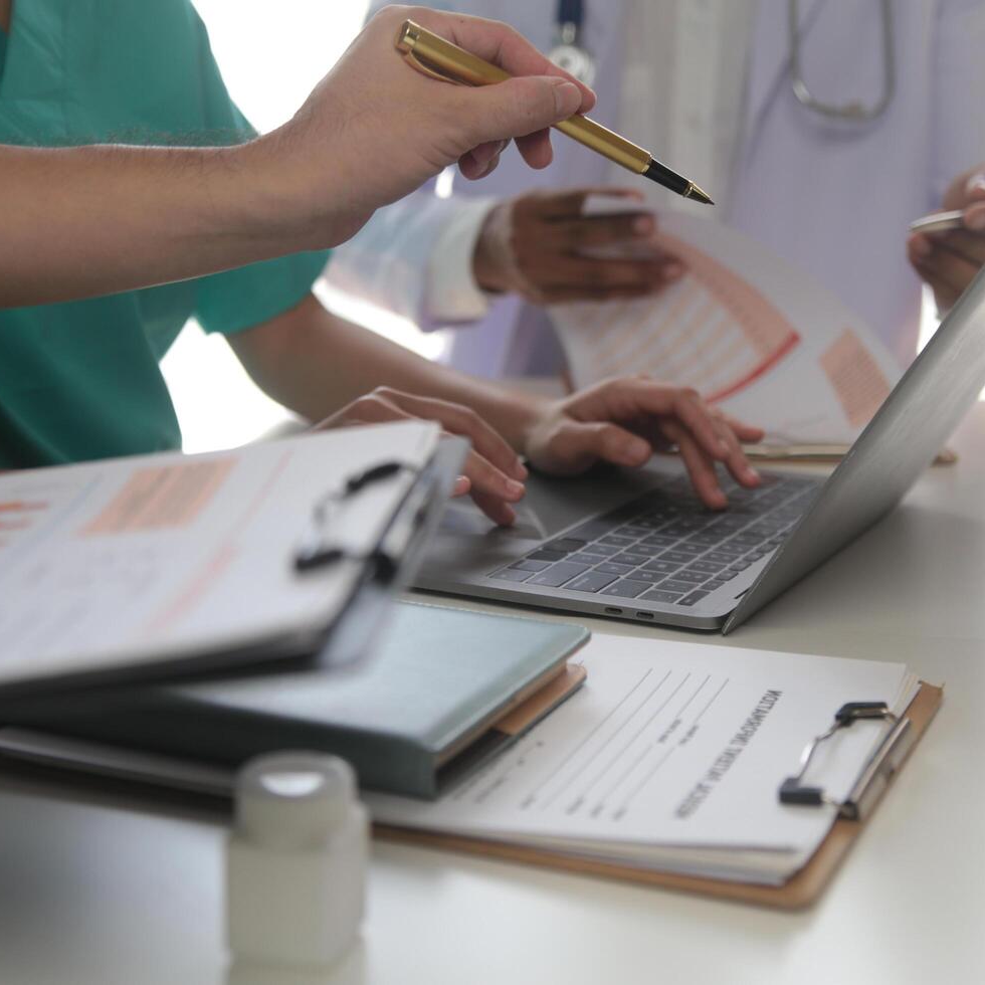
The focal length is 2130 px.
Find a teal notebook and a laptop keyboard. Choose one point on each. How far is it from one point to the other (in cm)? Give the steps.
Teal notebook: pixel (364, 705), depth ≈ 71.8 cm
Laptop keyboard: pixel (668, 544), depth ≈ 102.3 cm
Gap in the image plane ≈ 13.5 cm
Depth gap = 102.3 - 71.8 = 30.5 cm
Total distance = √(gap in the image plane² + depth gap²) = √(13.5² + 30.5²) = 33.4 cm
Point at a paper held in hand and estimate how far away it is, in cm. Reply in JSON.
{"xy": [738, 339], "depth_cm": 133.0}
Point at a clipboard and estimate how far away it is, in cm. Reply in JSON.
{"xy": [726, 890], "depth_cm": 67.9}
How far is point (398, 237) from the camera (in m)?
1.64
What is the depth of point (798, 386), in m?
1.30
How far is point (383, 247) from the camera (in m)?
1.65
